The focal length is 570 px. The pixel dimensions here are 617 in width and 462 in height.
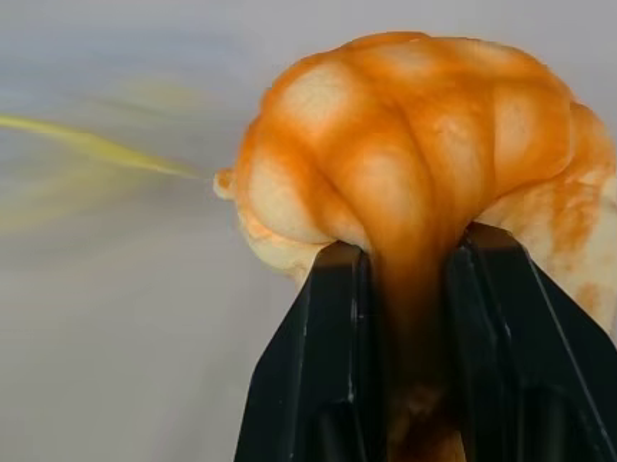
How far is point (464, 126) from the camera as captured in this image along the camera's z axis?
0.084 metres

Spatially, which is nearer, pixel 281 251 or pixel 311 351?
pixel 311 351

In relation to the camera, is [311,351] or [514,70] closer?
[311,351]

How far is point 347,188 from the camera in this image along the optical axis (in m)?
0.083

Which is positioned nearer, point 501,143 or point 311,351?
point 311,351

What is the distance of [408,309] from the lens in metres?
0.080

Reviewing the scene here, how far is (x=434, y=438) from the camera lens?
0.083m

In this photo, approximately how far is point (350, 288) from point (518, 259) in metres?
0.023

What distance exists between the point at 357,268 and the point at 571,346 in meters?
0.029

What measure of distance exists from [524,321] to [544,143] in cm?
4.0

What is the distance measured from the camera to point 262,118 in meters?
0.097

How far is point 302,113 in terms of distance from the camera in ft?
0.297

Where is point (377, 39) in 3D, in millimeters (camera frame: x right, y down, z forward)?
(12, -35, 98)

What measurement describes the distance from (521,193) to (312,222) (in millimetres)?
36

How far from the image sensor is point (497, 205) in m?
0.091

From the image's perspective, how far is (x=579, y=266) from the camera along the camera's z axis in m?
0.098

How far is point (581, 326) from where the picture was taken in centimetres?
6.4

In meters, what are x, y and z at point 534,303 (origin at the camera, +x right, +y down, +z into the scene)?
(0.028, 0.009, 0.067)

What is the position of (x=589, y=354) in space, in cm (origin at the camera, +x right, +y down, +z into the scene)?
(3.2, 1.4, 6.2)

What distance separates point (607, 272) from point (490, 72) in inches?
1.75

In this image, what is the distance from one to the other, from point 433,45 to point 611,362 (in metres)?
0.060
